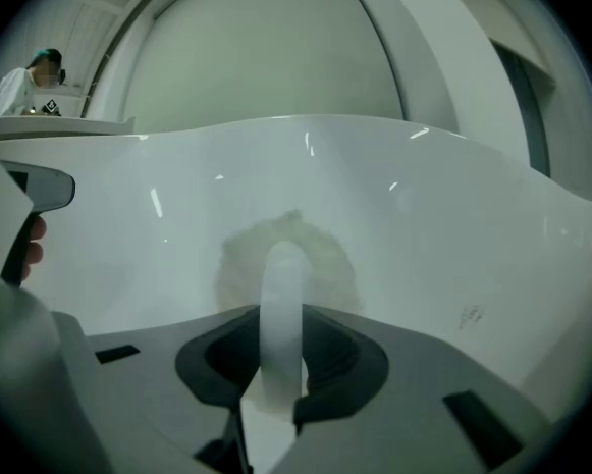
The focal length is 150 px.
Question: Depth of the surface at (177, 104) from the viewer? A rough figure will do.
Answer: It's roughly 40 cm from the lens.

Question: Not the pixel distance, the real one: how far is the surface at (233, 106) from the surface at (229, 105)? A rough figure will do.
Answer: ~2 cm

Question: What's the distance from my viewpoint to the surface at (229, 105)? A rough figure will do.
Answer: Maybe 37 cm.

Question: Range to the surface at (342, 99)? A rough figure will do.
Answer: Approximately 30 cm.

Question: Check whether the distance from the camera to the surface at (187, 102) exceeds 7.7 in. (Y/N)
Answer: Y

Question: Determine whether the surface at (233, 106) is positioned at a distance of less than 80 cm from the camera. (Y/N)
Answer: Y

